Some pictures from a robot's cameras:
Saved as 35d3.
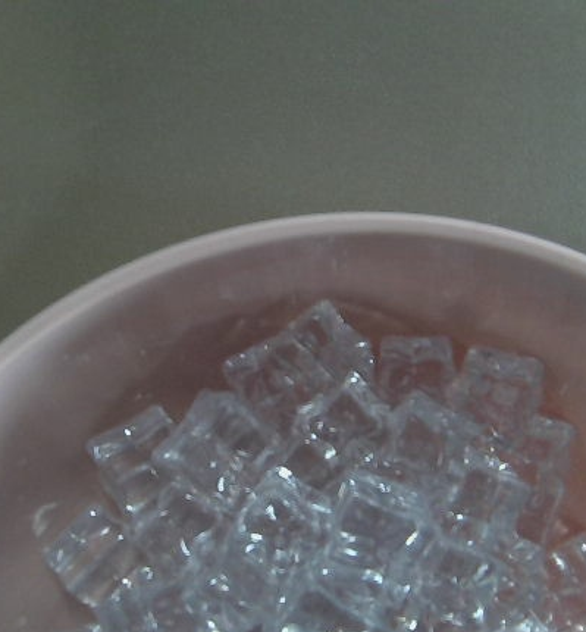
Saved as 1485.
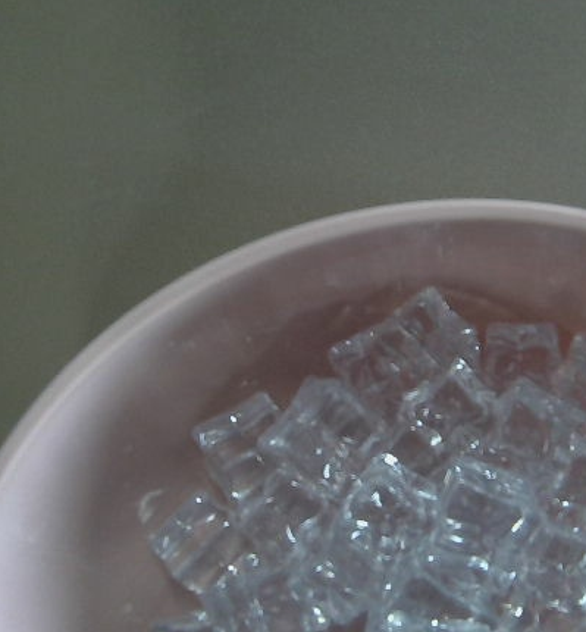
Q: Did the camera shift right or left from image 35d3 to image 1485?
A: left
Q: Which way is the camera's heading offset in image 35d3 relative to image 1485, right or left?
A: right
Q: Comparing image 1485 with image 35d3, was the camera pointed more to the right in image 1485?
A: no
